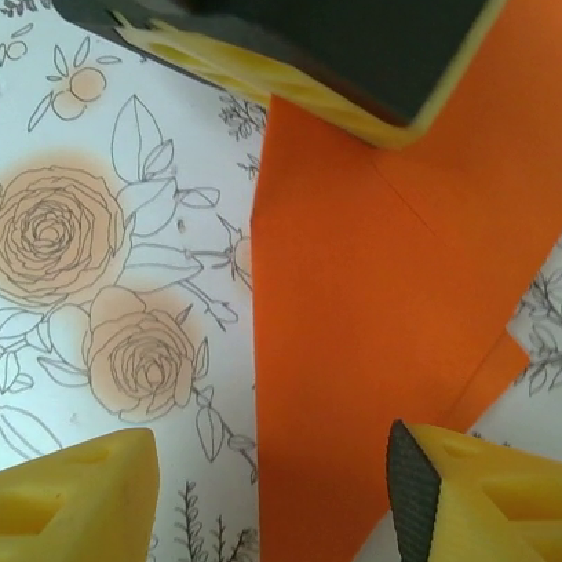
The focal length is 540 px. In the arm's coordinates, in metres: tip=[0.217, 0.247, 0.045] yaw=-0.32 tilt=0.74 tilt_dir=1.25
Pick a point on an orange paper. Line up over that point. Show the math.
Orange paper: at (396, 259)
Spot straight below the gripper: (275, 442)
Offset right in the picture ≈ 0.030 m
Offset up in the picture ≈ 0.042 m
Picture right, in the arm's axes = (cos(yaw), sin(yaw)) = (cos(-0.32), sin(-0.32)) = (0.949, -0.315)
Picture up, in the arm's axes = (-sin(yaw), cos(yaw)) = (0.315, 0.949)
Move = offset right × picture right + offset up × picture up = 0.030 × (0.949, -0.315) + 0.042 × (0.315, 0.949) = (0.042, 0.030) m
New position = tip + move = (0.217, 0.247) + (0.042, 0.030) = (0.259, 0.277) m
Distance to move = √(0.042² + 0.030²) = 0.052 m
Lined up already (within 0.02 m)? 0.052 ≥ 0.02, so no
